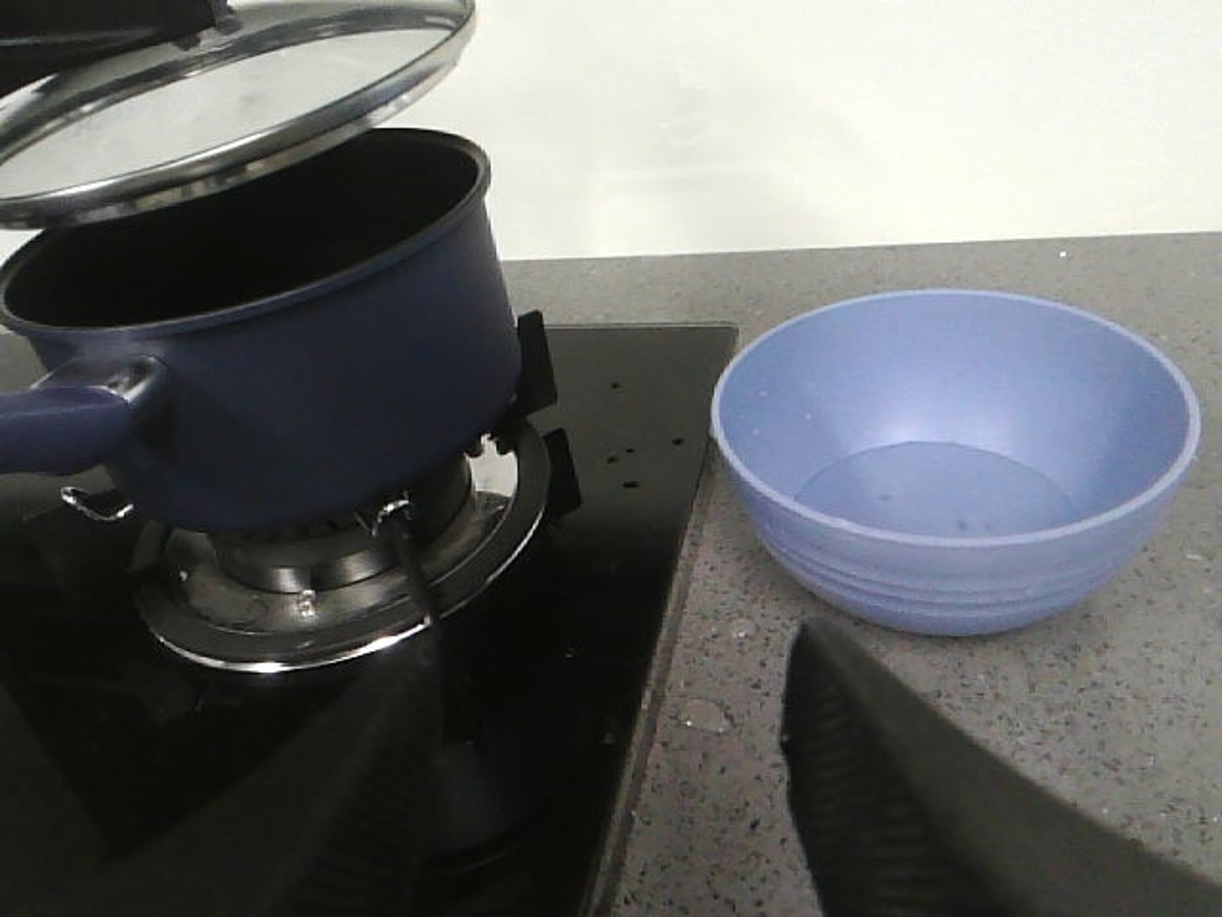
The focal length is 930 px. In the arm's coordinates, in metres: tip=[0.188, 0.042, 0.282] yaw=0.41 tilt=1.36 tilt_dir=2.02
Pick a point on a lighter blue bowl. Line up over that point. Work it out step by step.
Lighter blue bowl: pixel (955, 461)
Going straight down, the gripper lands: below the picture
Gap right in the picture ≈ 0.115 m
Gap up in the picture ≈ 0.226 m
Picture right, in the arm's axes = (cos(yaw), sin(yaw)) = (cos(0.41), sin(0.41)) = (0.917, 0.399)
Picture up, in the arm's axes = (-sin(yaw), cos(yaw)) = (-0.399, 0.917)
Move = gap right × picture right + gap up × picture up = 0.115 × (0.917, 0.399) + 0.226 × (-0.399, 0.917) = (0.015, 0.253) m
Target = tip + move = (0.188, 0.042) + (0.015, 0.253) = (0.203, 0.295) m
Length of the move = √(0.015² + 0.253²) = 0.253 m
Lined up before the move (within 0.02 m)? 0.253 ≥ 0.02, so no
